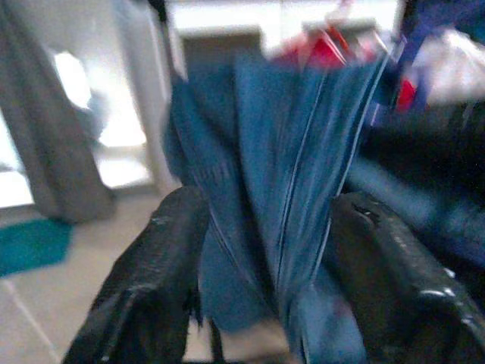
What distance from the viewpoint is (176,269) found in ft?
0.210

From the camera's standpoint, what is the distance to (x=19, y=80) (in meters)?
0.955

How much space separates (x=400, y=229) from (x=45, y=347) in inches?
44.30

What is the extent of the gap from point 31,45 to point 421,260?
1.176 m

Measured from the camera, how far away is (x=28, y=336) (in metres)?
0.913

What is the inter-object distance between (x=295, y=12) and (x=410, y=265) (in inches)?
37.67

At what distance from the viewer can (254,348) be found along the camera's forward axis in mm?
887

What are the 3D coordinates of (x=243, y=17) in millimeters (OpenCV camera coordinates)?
(-3, -462, 851)

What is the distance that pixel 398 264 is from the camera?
63 millimetres

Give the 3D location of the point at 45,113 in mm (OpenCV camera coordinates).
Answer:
(-663, -232, 1015)

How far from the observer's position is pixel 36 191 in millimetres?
1159

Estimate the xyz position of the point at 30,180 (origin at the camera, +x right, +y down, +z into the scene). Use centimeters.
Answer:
(-79.5, -1.0, 113.2)

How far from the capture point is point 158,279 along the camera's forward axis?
60 millimetres

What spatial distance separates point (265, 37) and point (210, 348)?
917 mm

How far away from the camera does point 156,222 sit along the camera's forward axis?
2.94 inches

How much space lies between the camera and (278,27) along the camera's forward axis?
0.880m

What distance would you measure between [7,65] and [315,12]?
0.934 meters
